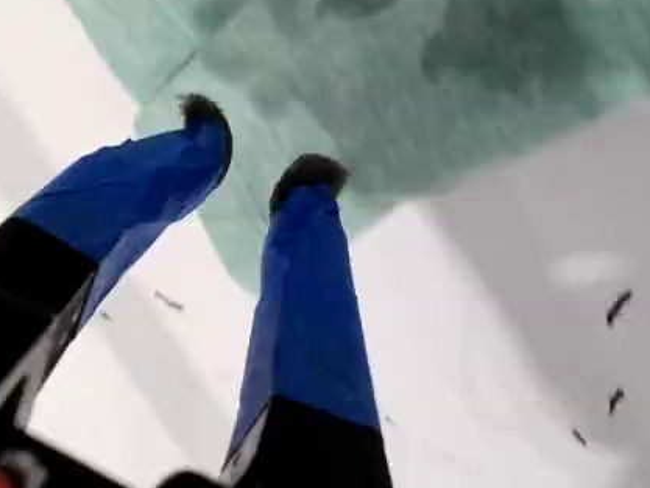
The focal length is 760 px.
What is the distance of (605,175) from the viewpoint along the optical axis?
0.210 metres

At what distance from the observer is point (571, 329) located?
23.7 centimetres

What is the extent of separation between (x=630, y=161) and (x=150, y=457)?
26.0 cm

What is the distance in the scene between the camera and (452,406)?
10.78 inches

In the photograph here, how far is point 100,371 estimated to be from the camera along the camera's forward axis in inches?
13.58

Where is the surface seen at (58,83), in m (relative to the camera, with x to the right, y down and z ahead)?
(-0.097, -0.058, 0.274)

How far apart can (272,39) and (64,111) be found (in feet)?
0.343

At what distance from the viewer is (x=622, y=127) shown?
20.1 cm

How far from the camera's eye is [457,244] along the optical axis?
0.777 feet

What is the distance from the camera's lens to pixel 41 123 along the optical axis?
0.289 metres

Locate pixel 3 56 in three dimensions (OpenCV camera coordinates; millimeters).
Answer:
(-119, -69, 278)

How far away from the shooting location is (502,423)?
26.9 cm

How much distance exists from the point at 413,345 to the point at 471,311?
0.027 metres

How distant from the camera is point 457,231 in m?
0.235

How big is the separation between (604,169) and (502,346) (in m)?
0.069

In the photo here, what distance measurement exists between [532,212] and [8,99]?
197mm

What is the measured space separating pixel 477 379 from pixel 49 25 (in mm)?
190

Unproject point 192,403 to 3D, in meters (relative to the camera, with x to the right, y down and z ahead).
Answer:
(-0.058, 0.070, 0.330)
